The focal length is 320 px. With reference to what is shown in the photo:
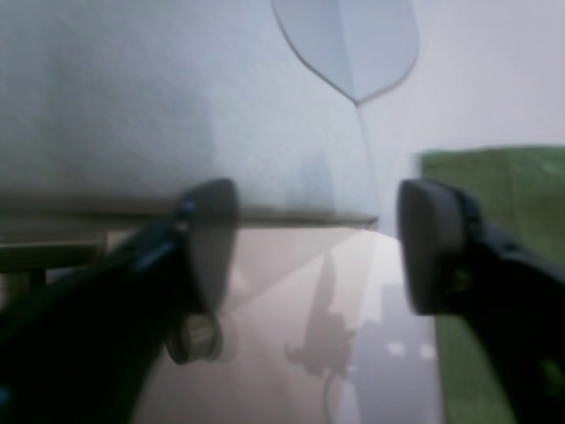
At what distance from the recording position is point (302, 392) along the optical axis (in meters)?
0.292

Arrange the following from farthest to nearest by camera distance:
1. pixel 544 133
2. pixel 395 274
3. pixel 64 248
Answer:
pixel 64 248, pixel 395 274, pixel 544 133

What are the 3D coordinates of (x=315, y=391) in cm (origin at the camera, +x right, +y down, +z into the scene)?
(3.0, 16.0, 28.2)

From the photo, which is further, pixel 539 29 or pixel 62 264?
pixel 62 264

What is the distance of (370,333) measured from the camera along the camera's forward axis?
24.6cm

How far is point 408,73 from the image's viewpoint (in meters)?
0.231

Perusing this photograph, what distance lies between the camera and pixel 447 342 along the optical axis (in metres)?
0.203

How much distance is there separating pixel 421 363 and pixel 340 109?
191mm

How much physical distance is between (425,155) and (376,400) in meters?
0.190

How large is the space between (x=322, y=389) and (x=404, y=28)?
0.998 feet

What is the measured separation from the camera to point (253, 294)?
34.8cm

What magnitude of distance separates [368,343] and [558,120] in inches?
7.85

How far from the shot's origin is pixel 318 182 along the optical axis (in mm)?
191

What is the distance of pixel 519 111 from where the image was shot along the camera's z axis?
179mm

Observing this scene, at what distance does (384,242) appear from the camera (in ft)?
0.792

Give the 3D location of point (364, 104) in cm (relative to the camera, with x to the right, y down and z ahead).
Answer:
(6.7, -8.8, 25.7)

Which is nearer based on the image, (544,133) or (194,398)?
(544,133)

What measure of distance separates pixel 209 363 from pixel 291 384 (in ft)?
0.438

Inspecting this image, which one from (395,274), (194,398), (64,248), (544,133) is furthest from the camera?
(64,248)

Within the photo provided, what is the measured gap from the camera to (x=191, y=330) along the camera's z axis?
375 millimetres

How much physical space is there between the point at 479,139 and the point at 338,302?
16.6 cm

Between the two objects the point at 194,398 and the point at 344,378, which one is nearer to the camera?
the point at 344,378

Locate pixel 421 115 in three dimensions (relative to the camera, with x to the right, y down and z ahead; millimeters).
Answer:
(102, -71, 224)
